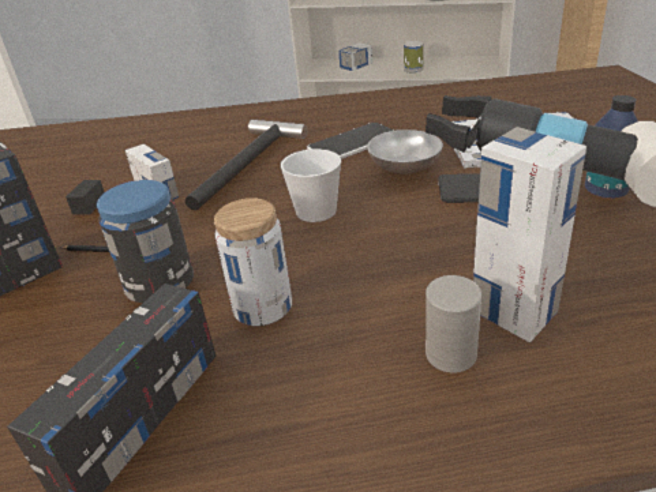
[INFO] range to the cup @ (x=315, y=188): 72.5 cm
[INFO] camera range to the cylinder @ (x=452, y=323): 48.7 cm
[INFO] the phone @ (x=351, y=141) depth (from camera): 95.8 cm
